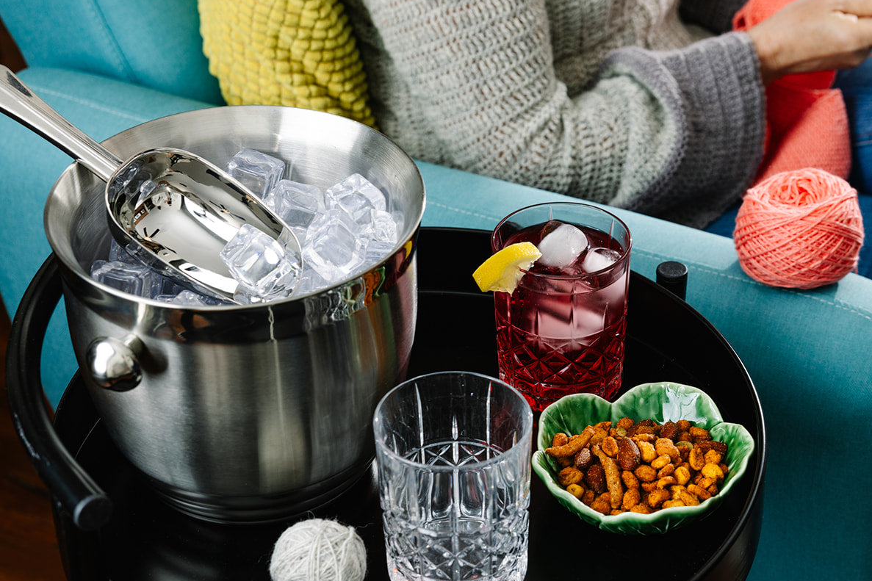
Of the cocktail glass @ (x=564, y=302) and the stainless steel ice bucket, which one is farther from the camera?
The cocktail glass
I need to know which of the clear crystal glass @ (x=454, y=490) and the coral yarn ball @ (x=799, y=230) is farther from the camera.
The coral yarn ball
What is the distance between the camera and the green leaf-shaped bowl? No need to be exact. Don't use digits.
Eight hundred eleven millimetres
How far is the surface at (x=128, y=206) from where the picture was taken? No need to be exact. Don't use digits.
Seven hundred thirty-three millimetres
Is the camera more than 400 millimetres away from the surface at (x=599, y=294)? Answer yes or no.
Yes
